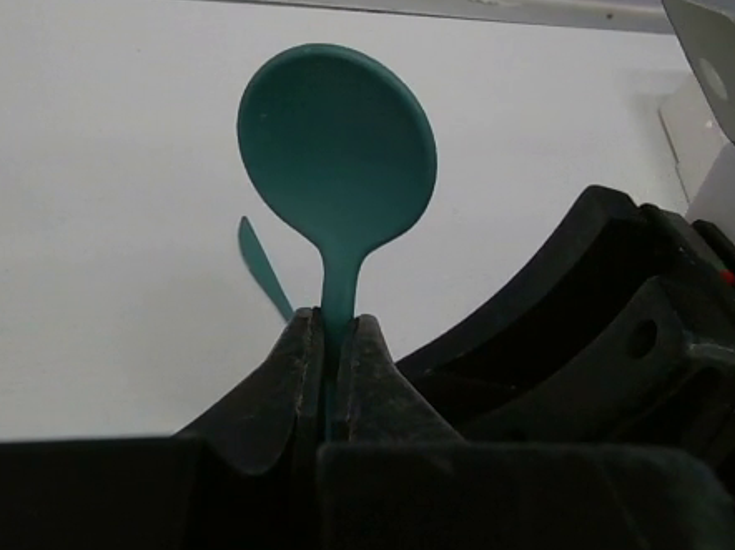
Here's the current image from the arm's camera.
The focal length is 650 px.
Operator: What's the distance to the teal spoon seen at 336,162 from the camera position?
Robot: 0.132 m
Operator: Which one is deeper in the image, the spot at pixel 674,351 or the spot at pixel 142,160?
Robot: The spot at pixel 142,160
Operator: The spot at pixel 667,504 is how far from the camera?
Robot: 0.032 m
